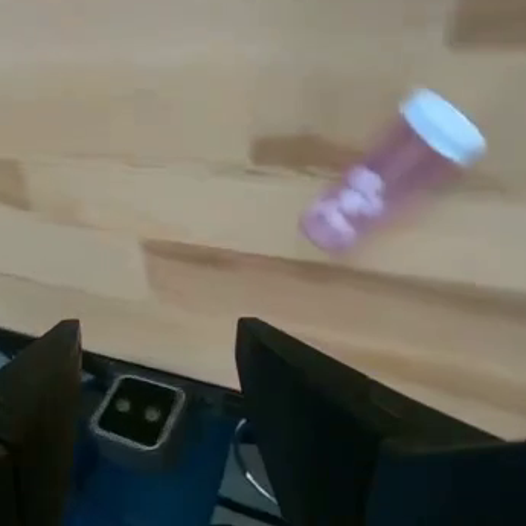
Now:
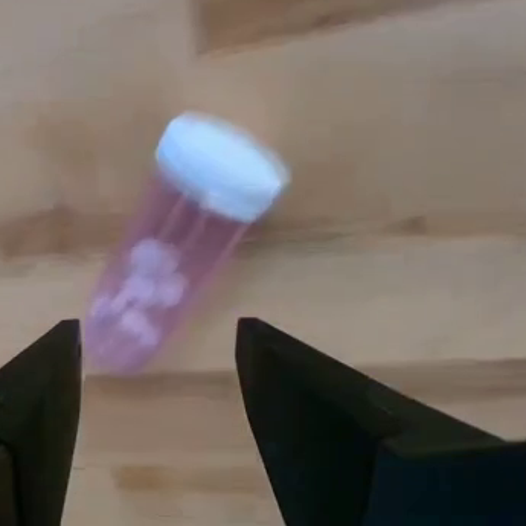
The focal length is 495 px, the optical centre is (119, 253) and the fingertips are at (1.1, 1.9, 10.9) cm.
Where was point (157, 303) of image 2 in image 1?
[360, 214]
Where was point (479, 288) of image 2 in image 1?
out of view
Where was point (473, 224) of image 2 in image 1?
out of view
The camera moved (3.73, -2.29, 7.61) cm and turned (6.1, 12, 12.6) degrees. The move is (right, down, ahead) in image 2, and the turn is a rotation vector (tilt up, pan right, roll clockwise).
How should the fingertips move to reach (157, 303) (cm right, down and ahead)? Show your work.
Same point in image 1: (360, 214)
Lens distortion: small
Corrected for the turn = (360, 214) rotated by (-6.1, -12, -12.6) degrees = (234, 231)
Parallax in x = 234 - 157 = 77 px
Pixels from centre = 234 - 119 = 115 px
Depth = (focal length * move right - pixels from centre * move ahead) / parallax = (495 * 3.73 - 115 * 7.61) / 77 = (1846.35 - 875.15) / 77 = 971.2 / 77 = 12.6 cm
Right of the camera = (x - centre x) * depth / focal length = (157 - 119) * 12.6 / 495 = 1.0 cm
Down from the camera = (y - centre y) * depth / focal length = (303 - 253) * 12.6 / 495 = 1.3 cm
From the fingertips = (right, down, depth) - fingertips = (1.0, 1.3, 12.6) - (1.1, 1.9, 10.9) = (-0.1, -0.6, 1.7) cm
Would closing now pinch that exact spot? no
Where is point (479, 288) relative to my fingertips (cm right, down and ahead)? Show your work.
Same point in image 1: out of view, so can't triangulate
Estimated depth ~ 11.6 cm
Right of the camera ~ 8.6 cm
Down from the camera ~ 0.8 cm
From the fingertips = (right, down, depth) - fingertips = (8.6, 0.8, 11.6) - (1.1, 1.9, 10.9) = (7.5, -1.1, 0.7) cm
Would closing now pinch that exact spot? no
